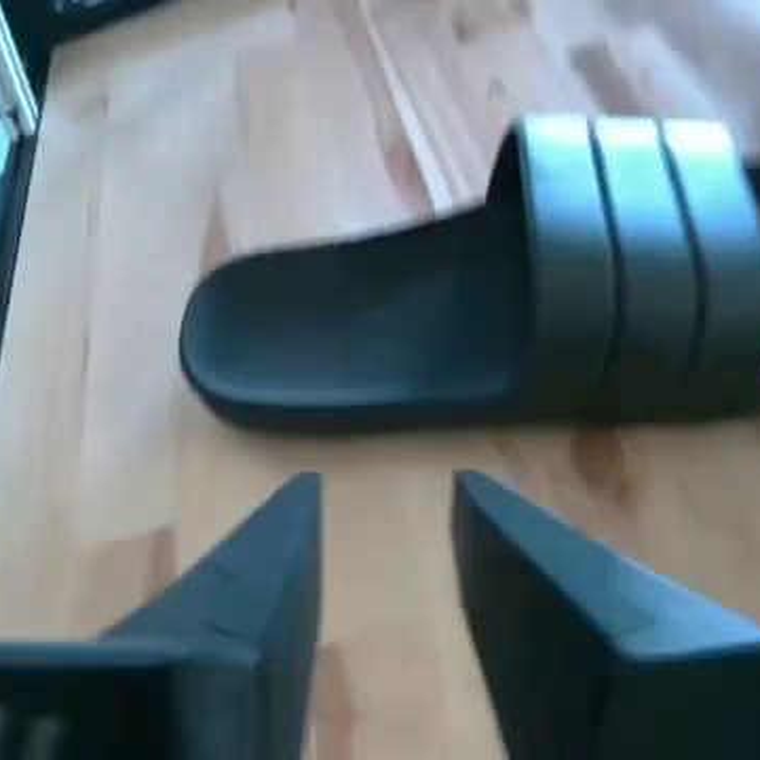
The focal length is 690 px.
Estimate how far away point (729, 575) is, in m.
0.199
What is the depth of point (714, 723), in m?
0.045
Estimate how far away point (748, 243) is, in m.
0.198
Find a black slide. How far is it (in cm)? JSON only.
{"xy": [661, 286], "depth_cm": 19.6}
